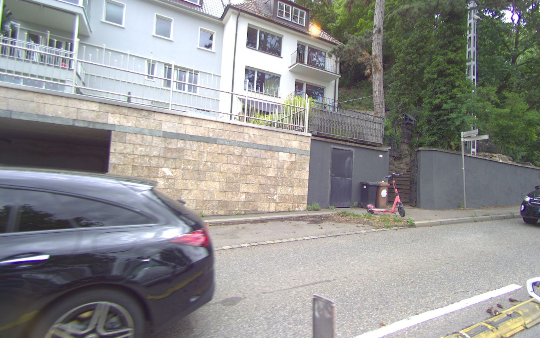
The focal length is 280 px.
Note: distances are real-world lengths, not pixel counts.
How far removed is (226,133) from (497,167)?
12.3 metres

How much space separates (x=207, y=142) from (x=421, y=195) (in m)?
7.98

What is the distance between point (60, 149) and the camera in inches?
490

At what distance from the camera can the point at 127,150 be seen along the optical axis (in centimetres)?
676

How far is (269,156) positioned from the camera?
8464 millimetres

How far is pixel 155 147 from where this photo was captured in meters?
7.08

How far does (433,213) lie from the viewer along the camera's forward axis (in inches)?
345

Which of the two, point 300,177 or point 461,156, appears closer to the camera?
point 300,177

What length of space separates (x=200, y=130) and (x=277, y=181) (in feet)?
8.94

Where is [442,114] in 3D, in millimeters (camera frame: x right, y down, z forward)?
(6931, -2195, 11249)

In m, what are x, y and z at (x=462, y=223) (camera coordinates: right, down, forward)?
(5.41, 1.44, 7.86)

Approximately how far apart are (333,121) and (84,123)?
7.42 meters

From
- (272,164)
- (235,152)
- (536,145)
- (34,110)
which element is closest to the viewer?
(34,110)

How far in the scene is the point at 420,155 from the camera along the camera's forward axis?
10.4 meters

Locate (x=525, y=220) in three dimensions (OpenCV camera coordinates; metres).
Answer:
(7.94, 1.49, 8.68)

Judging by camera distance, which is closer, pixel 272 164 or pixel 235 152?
pixel 235 152

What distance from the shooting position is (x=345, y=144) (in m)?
9.98

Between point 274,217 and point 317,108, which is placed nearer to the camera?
point 274,217

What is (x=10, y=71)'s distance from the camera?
597 centimetres

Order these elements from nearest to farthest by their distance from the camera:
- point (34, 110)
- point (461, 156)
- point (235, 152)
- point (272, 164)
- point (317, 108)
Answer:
point (34, 110) < point (235, 152) < point (272, 164) < point (317, 108) < point (461, 156)

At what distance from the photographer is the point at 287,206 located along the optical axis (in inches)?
344

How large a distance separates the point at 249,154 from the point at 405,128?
10352 mm

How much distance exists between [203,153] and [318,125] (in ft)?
13.8
